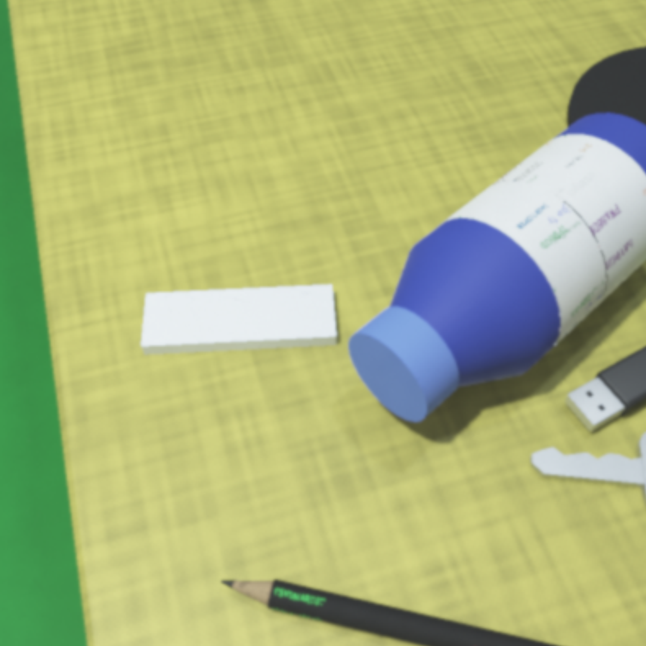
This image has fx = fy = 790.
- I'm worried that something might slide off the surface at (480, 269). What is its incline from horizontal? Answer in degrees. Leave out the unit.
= 28
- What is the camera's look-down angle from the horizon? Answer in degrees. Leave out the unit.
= 55
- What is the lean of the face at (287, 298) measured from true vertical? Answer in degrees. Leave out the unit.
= 90
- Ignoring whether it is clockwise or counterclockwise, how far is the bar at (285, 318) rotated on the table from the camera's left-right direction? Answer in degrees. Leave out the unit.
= 3
